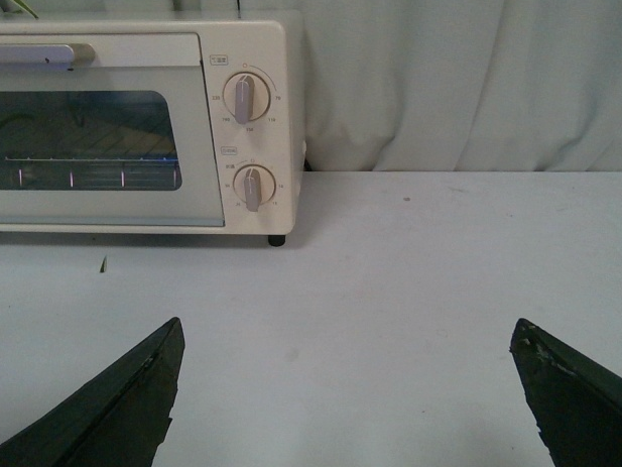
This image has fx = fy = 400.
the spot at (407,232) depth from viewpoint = 43.4 centimetres
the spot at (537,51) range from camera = 46.9 centimetres
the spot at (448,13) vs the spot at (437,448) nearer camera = the spot at (437,448)
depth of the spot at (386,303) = 33.7 centimetres
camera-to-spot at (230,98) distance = 30.8 centimetres
